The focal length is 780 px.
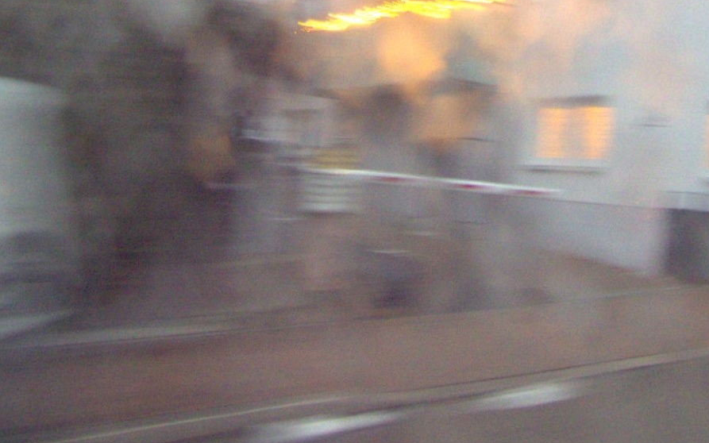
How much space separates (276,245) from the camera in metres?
7.82

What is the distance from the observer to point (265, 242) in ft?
25.8

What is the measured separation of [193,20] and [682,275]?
7592 mm

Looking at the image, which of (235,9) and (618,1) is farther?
(618,1)

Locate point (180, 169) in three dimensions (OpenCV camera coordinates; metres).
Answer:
(-1.35, -0.39, 6.01)

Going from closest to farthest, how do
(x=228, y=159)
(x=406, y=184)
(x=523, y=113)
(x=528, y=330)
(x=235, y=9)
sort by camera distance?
(x=235, y=9)
(x=228, y=159)
(x=528, y=330)
(x=406, y=184)
(x=523, y=113)

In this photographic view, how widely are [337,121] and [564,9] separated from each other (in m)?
6.16

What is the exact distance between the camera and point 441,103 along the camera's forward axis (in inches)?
565

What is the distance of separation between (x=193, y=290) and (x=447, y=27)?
7385 mm

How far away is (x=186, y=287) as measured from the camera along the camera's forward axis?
6.77 metres

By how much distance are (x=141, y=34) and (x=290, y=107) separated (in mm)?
1396

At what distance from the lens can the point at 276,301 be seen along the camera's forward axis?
7301 mm

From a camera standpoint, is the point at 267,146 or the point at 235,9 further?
the point at 267,146

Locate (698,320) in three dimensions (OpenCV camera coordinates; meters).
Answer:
(3.55, 0.98, 8.32)

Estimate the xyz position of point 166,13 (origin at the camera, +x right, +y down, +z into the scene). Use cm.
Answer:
(-153, -162, 621)

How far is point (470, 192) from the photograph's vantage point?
29.8 ft

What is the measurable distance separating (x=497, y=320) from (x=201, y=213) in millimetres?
2978

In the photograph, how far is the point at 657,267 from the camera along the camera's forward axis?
1058 cm

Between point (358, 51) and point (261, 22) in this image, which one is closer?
point (261, 22)

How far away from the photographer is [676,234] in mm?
10347

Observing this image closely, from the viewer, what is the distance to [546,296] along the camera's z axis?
864 cm

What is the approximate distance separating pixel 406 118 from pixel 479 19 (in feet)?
8.60

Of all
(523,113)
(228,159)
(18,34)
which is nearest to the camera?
(18,34)
